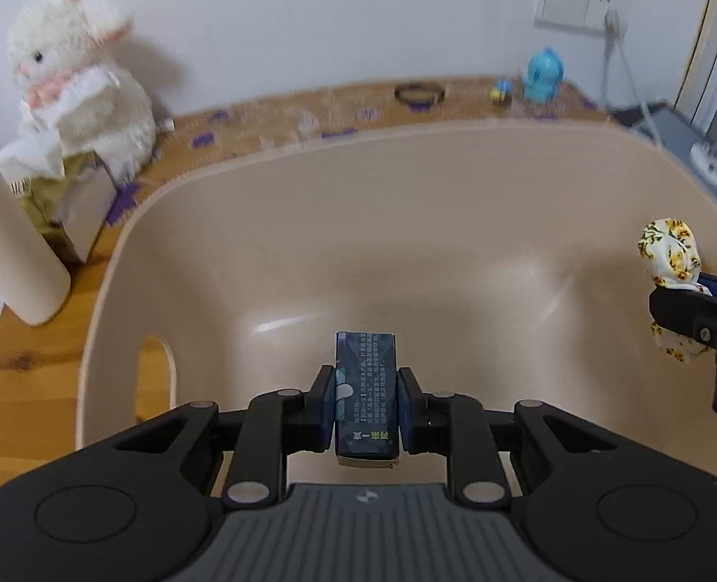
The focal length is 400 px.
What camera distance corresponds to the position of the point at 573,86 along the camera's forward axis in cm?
47.2

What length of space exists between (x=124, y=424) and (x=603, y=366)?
0.261 m

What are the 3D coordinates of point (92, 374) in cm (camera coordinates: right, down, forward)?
(-9.0, 2.9, 11.2)

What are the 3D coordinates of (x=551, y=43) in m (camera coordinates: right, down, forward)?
(0.273, -0.350, 0.440)

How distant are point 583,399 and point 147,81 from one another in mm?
541

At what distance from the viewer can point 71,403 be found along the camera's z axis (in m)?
0.223

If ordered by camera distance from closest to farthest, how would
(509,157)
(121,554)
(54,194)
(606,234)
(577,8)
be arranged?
1. (121,554)
2. (509,157)
3. (606,234)
4. (54,194)
5. (577,8)

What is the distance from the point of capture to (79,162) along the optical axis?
0.953 ft

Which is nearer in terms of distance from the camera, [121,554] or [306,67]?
[121,554]

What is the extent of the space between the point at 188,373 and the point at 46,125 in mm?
285

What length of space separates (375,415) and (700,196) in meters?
0.208

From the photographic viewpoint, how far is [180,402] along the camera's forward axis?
0.550 feet

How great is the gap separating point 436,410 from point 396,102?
16.13 inches

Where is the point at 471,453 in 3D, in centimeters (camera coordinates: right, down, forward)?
(2.2, 3.2, 7.2)

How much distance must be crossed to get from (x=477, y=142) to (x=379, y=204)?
0.200ft

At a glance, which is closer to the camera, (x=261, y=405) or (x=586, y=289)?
(x=261, y=405)

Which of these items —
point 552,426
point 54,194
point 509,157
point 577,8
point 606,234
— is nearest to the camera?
point 552,426

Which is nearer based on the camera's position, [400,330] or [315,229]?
[315,229]

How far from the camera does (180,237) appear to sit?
0.180 meters

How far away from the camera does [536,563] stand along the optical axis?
0.137 feet

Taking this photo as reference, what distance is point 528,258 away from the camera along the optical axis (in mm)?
258

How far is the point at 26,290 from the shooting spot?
0.235 metres

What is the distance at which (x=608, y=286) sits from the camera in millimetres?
244
